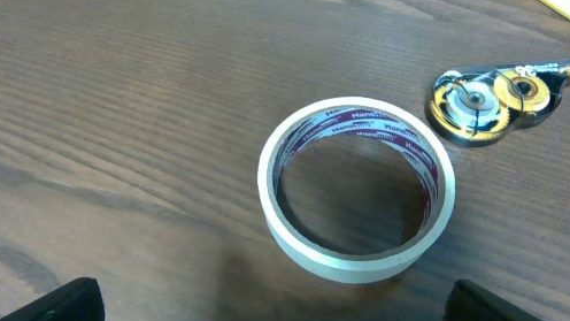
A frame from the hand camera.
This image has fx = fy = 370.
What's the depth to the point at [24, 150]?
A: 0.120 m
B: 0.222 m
B
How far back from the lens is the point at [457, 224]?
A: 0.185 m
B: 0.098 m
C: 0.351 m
A
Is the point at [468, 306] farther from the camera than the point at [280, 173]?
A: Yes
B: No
B
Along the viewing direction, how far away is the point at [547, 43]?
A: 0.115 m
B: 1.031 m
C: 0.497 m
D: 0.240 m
D
